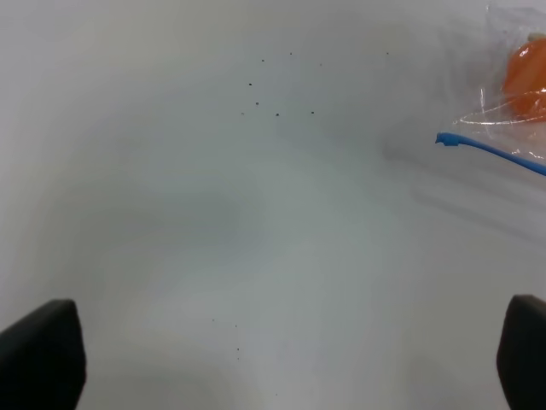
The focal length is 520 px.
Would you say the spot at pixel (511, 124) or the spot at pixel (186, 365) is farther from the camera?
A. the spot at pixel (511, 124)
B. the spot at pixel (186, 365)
A
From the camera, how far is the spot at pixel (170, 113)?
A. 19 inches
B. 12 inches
A
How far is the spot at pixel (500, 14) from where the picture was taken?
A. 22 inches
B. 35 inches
A
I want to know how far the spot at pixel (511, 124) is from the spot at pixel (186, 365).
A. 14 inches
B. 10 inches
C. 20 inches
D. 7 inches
A
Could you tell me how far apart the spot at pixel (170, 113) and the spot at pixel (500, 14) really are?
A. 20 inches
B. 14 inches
B
